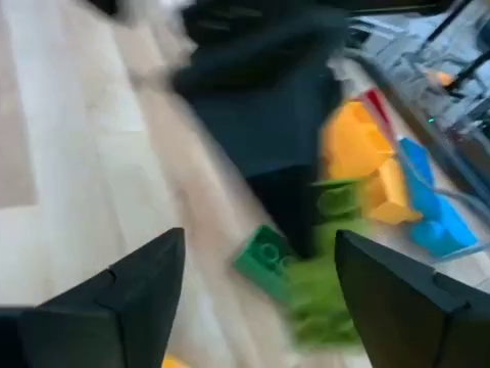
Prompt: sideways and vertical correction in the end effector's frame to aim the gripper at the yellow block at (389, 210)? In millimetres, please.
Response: Move the gripper 143 mm right and 78 mm down.

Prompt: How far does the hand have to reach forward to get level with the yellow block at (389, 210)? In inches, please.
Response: About 8 in, forward only.

